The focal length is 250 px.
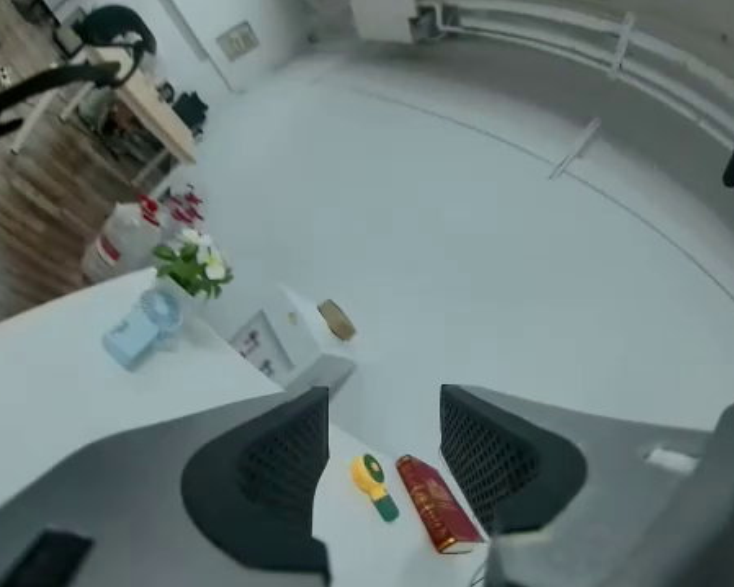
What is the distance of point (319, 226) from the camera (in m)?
1.30

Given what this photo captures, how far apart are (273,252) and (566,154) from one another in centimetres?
170.7

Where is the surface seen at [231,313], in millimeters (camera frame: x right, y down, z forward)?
(-745, 118, 1299)

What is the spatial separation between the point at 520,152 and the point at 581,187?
0.37 metres

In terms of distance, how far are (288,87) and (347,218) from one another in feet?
8.27

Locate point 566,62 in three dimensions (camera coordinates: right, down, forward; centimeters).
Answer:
(161.2, -186.6, 112.2)

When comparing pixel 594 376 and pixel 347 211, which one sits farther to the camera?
pixel 347 211

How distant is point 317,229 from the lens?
1.30 metres

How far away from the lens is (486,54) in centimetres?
144.2

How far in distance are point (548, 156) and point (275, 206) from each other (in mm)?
1642

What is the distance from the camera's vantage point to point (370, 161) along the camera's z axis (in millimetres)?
1370

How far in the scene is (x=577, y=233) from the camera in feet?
2.71

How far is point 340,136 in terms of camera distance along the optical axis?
157.0 centimetres

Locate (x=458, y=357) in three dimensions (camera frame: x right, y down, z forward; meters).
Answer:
(0.326, 0.237, 0.854)

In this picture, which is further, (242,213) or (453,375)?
(242,213)

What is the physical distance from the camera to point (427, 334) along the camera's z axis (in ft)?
3.02

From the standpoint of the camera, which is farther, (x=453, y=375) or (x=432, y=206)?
(x=432, y=206)

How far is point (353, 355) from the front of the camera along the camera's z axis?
944 mm

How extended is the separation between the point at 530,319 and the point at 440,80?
6.311ft

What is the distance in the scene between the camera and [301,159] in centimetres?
161.1

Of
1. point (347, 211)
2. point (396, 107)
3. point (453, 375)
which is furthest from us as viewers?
point (396, 107)

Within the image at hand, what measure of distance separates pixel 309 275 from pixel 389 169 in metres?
0.75

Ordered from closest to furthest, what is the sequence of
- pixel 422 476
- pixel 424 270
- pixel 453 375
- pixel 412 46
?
pixel 422 476 < pixel 453 375 < pixel 424 270 < pixel 412 46
